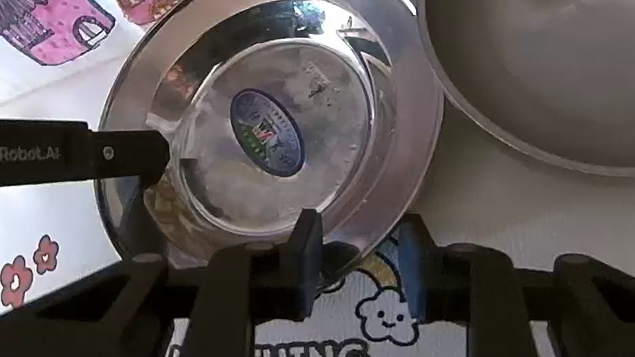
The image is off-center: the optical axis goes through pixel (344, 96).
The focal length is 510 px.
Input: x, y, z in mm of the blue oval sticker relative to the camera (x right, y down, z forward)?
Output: (-38, 14, 210)
